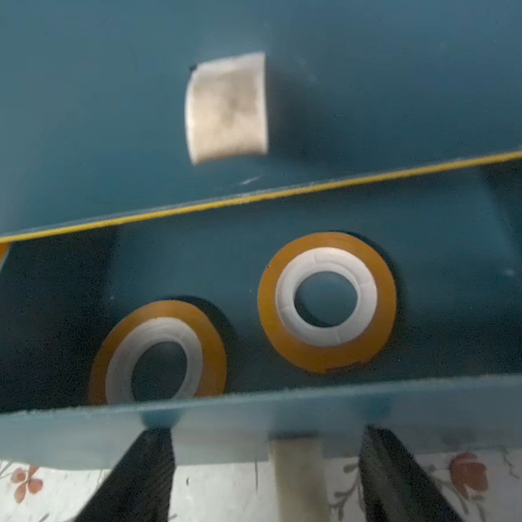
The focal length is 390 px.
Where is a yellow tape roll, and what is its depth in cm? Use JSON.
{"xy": [314, 348], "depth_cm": 15.3}
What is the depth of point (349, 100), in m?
0.08
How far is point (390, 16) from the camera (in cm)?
7.0
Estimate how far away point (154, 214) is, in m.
0.11
